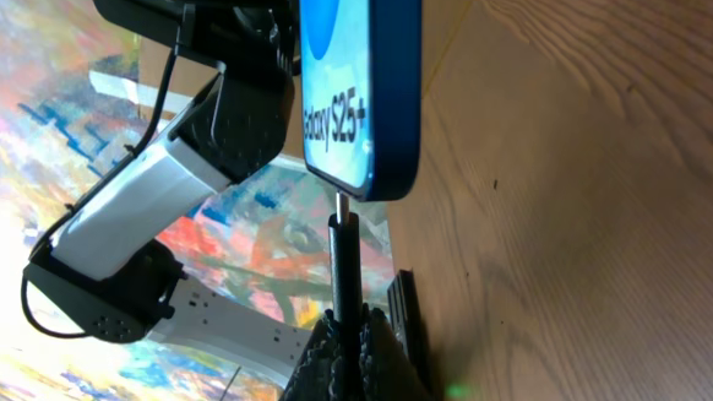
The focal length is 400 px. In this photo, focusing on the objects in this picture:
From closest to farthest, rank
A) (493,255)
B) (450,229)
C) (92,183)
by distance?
(493,255) < (450,229) < (92,183)

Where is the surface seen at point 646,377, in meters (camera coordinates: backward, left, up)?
(-0.273, -0.194, -0.119)

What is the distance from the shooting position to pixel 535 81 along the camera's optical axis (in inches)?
18.86

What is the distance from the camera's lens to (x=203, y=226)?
1.099 m

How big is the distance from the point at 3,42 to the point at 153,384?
1.387 metres

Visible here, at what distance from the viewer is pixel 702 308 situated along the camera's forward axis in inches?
9.94

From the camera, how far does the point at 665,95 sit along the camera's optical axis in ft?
1.029

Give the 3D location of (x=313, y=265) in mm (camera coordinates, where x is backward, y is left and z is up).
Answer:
(-1197, 132, -196)

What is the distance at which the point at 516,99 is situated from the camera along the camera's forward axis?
0.513 metres

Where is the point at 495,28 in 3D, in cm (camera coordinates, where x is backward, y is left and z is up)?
(-61.7, -21.3, 26.4)

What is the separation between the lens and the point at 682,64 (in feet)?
1.007

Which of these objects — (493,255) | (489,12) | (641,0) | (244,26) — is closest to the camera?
(244,26)

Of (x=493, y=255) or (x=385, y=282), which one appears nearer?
(x=493, y=255)

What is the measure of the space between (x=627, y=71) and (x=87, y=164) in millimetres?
1108

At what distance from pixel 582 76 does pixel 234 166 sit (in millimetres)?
355

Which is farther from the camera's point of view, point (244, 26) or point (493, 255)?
point (493, 255)

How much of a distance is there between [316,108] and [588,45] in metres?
0.423

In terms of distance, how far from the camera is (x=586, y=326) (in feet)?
1.072

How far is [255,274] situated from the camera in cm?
121.9

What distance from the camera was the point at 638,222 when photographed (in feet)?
1.008

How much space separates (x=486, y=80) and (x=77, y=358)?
5.813ft

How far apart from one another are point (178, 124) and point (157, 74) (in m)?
0.684

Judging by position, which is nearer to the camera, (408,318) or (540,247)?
(540,247)
